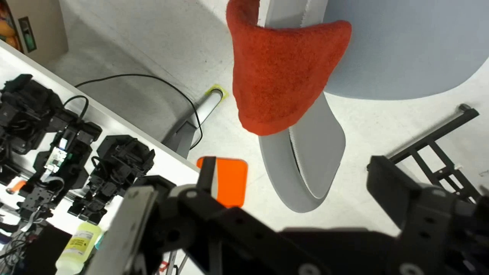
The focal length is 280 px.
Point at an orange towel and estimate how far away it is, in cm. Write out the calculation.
Pixel: (287, 58)
Opposite edges: (260, 135), (287, 28)
Apparent size = √((287 − 260)² + (135 − 28)²) = 110 px
True size ≈ 11.6 cm
Depth = focal length × true size ÷ apparent size = 280 × 11.6 ÷ 110 = 29.5 cm
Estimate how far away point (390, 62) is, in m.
0.73
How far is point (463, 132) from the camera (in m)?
1.50
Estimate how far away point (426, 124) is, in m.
1.48
